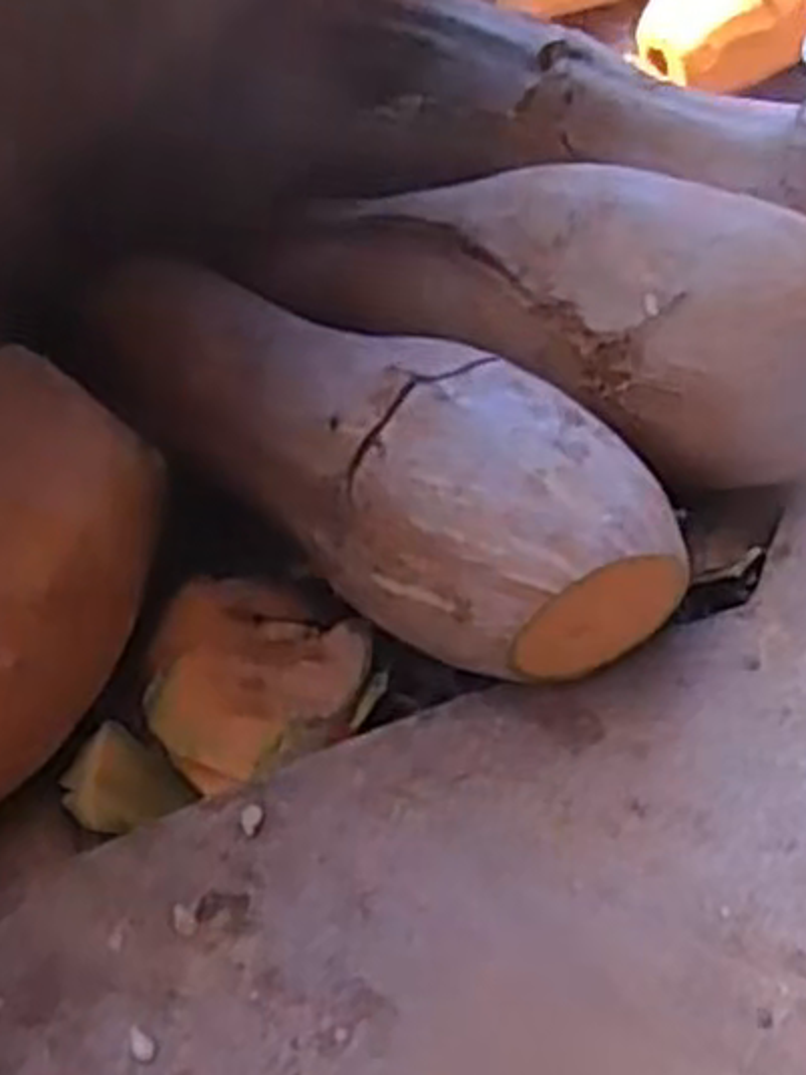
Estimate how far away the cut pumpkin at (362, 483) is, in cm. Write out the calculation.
Edge pixels: (111, 272), (655, 632)
True size: about 26.3 cm
Size in pixels = sqrt((655 - 111)^2 + (632 - 272)^2) = 652 px
Focal length: about 1370 px
Distance = focal length * true size / size in pixels = 1370 * 26.3 / 652 = 55.3 cm
